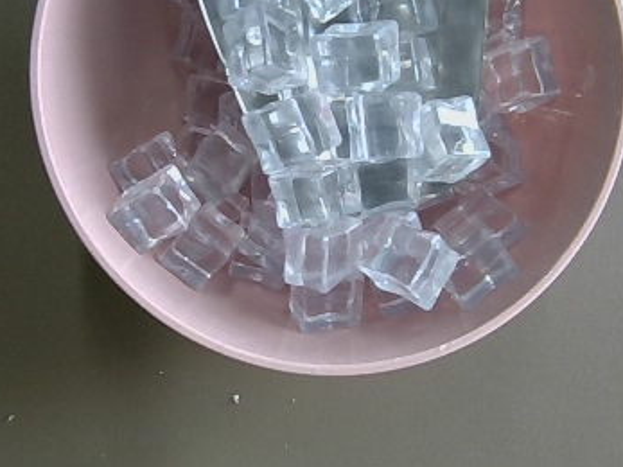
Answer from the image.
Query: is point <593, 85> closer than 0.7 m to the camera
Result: yes
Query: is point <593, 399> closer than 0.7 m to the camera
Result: yes
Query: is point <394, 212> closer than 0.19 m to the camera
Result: no
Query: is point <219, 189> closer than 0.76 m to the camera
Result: yes
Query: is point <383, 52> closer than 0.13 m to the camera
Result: no
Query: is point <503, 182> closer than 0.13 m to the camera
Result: no
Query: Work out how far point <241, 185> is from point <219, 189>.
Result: Roughly 0.008 m.
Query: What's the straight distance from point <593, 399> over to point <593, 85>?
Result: It's about 0.152 m.
